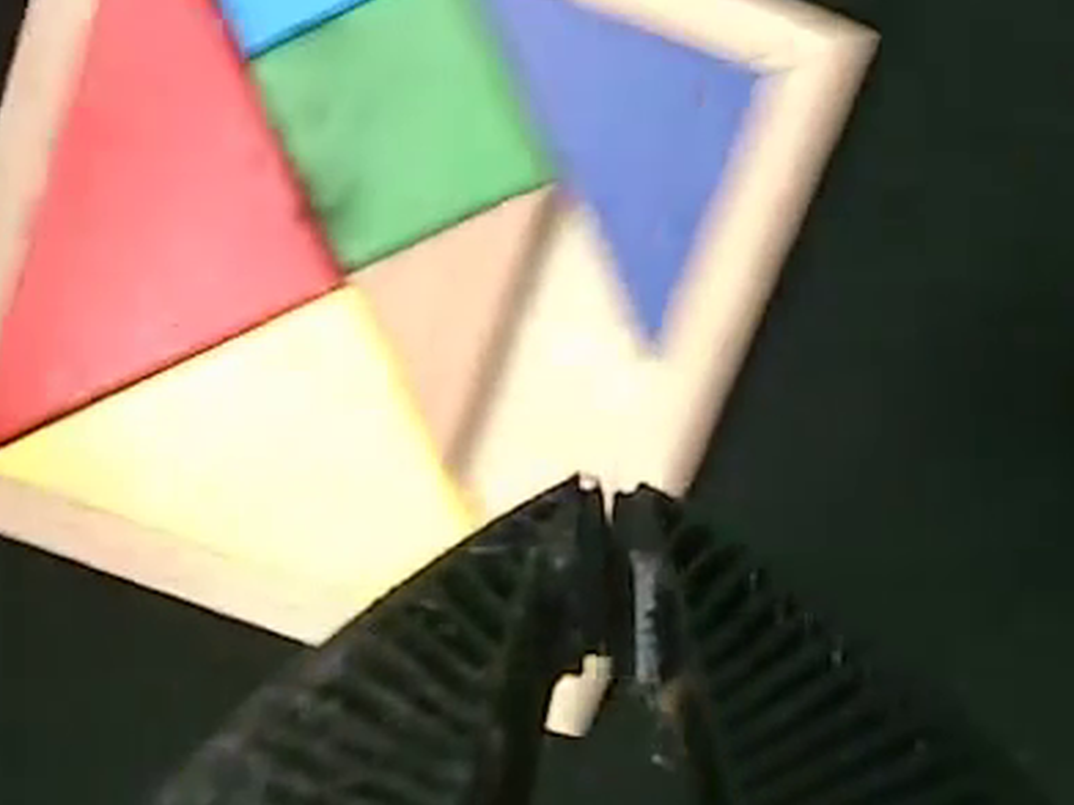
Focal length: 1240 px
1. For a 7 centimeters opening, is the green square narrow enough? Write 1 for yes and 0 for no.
1
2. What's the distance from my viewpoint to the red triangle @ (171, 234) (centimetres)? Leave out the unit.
20.0
